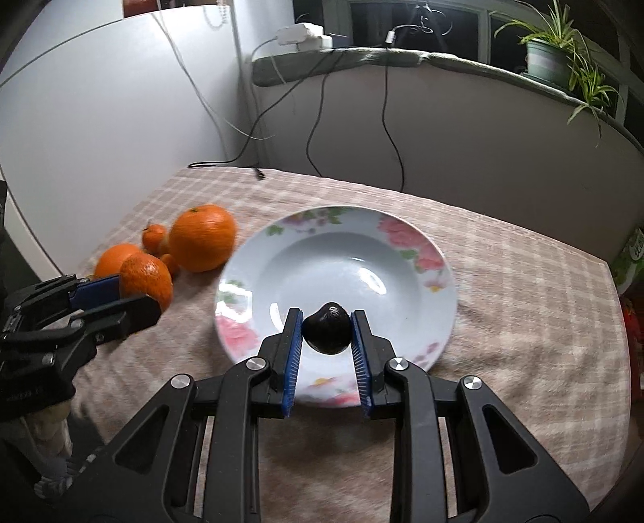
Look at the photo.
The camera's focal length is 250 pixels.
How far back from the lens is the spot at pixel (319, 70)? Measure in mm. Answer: 445mm
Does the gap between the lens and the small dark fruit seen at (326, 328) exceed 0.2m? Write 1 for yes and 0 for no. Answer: 0
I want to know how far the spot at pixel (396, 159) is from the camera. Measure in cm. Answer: 53.8cm
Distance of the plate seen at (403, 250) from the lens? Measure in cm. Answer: 20.6cm
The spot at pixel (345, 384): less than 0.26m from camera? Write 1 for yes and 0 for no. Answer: 1
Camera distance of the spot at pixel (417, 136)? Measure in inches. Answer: 18.7in
